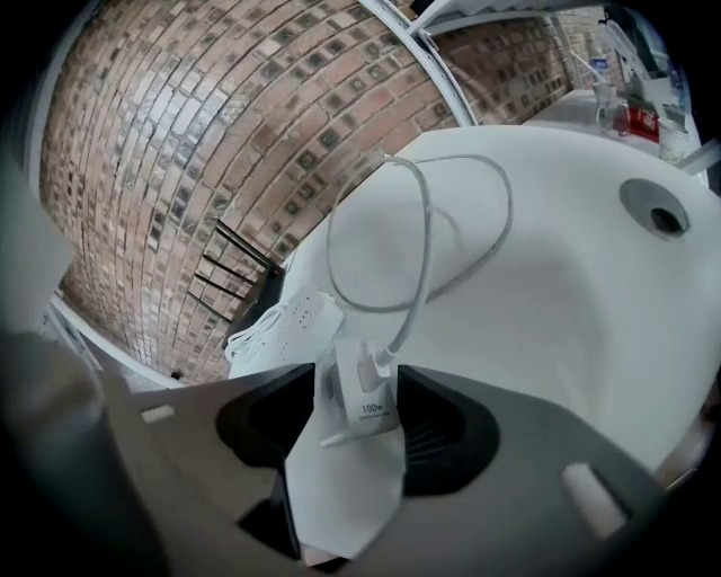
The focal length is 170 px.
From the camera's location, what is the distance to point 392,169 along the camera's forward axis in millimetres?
336

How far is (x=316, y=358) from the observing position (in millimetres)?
167

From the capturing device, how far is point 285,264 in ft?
1.630

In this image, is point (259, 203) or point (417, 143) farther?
point (259, 203)

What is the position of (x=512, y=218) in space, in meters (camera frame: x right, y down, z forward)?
(0.119, -0.051, 0.101)

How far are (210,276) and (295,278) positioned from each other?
1.457ft

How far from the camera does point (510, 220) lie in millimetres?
101

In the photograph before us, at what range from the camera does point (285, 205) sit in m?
0.437

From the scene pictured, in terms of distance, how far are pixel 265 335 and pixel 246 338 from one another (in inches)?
2.06

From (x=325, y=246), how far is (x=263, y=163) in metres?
0.297

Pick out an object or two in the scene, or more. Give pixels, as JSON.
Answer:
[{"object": "cable", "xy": [427, 238]}, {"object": "table", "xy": [563, 294]}, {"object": "charger", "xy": [366, 407]}]

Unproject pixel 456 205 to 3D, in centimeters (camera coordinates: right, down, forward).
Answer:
(9.9, -8.0, 15.0)

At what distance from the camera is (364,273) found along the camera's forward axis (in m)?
0.196

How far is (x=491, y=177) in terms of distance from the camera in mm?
133

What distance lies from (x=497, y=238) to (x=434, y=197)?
105 mm

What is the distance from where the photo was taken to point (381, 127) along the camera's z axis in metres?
0.347

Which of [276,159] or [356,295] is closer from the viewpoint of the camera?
[356,295]

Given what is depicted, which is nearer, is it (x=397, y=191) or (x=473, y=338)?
(x=473, y=338)
